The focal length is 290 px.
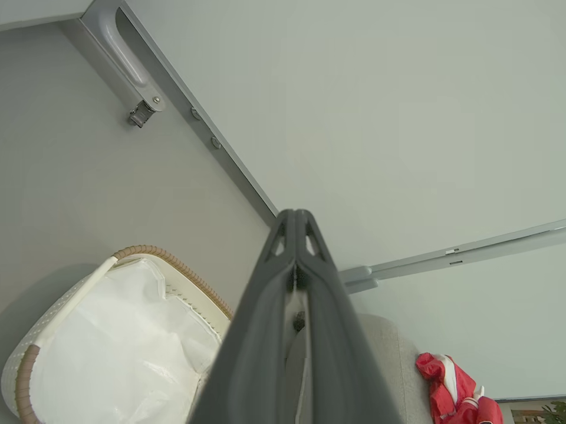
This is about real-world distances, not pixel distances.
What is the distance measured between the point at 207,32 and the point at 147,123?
0.236m

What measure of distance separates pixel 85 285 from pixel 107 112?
41.3 centimetres

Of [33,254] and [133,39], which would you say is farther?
[133,39]

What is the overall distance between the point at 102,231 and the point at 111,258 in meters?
0.189

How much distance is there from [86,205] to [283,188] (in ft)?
1.522

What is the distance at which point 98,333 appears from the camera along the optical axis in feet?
1.297

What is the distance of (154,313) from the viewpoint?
0.471 m

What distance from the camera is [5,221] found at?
38.6 centimetres

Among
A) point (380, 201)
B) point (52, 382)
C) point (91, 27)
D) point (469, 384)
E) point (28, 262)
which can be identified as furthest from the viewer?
point (380, 201)

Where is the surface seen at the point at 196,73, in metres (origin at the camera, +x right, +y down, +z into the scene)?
(-0.199, -0.318, 0.646)

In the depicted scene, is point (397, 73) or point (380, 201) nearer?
point (397, 73)

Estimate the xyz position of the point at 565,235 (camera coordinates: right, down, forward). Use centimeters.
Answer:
(73.8, 6.2, 71.5)

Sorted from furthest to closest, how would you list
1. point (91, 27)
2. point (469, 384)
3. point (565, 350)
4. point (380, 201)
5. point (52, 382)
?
point (565, 350) → point (380, 201) → point (469, 384) → point (91, 27) → point (52, 382)

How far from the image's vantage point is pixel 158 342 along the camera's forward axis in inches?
18.69

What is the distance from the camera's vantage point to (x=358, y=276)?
0.945 m

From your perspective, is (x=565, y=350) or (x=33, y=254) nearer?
(x=33, y=254)

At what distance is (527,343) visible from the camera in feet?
3.303

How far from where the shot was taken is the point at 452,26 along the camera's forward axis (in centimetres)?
49.3

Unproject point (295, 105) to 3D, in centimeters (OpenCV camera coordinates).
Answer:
(3.0, -24.5, 64.7)

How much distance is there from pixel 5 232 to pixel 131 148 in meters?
0.271

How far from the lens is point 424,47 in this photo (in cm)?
52.5

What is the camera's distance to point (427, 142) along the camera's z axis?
2.100 ft

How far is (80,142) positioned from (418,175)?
0.724 metres
